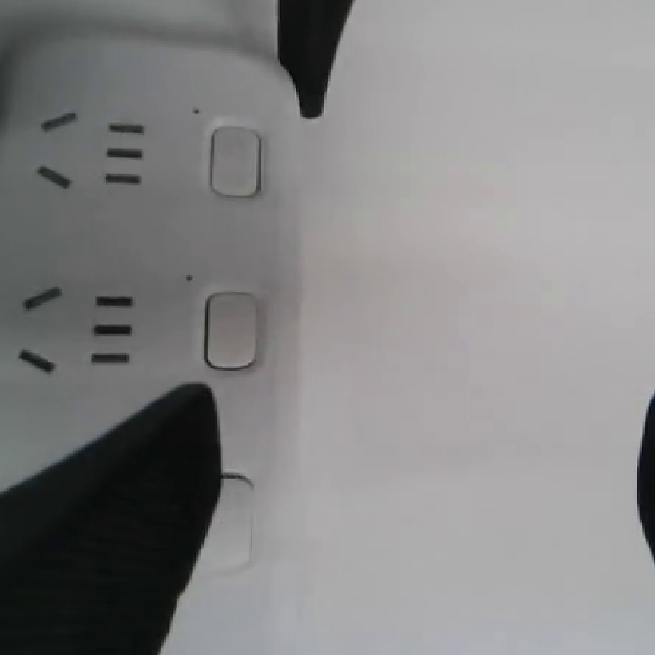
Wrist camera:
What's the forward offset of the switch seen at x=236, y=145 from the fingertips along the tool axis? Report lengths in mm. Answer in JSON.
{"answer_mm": 77}
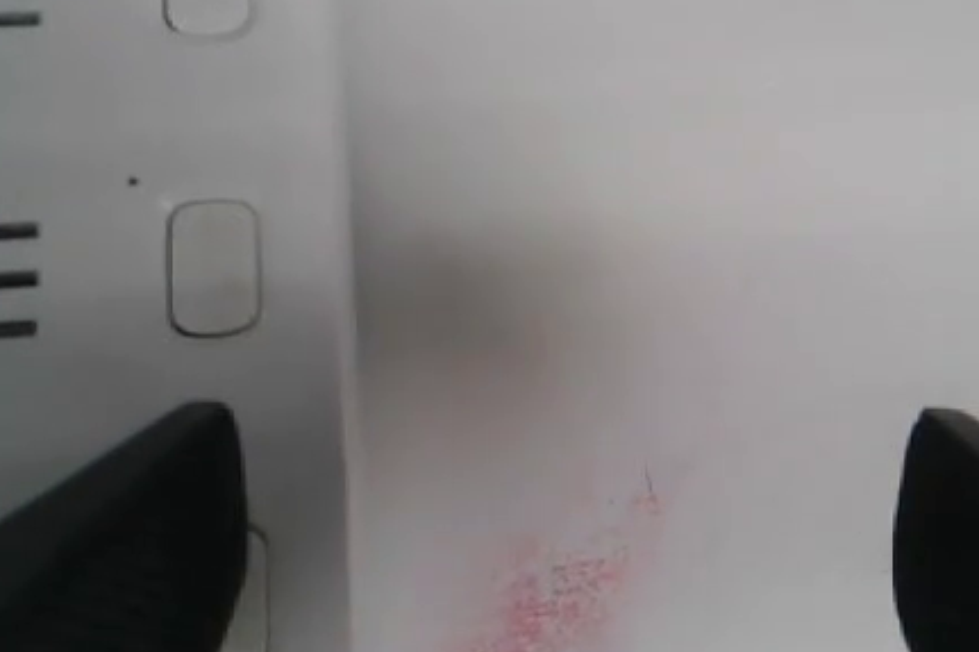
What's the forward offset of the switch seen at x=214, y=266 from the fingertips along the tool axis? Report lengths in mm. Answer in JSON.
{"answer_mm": 37}
